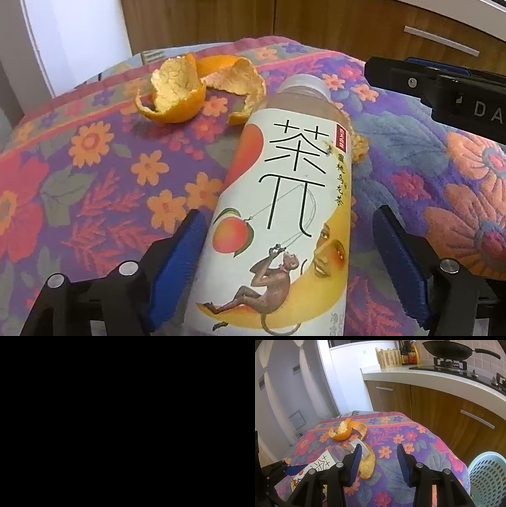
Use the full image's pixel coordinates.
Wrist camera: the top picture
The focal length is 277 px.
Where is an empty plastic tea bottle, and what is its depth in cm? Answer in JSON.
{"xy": [283, 221], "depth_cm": 10.0}
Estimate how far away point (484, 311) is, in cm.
5.8
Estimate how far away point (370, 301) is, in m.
0.133
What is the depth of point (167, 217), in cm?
16.1
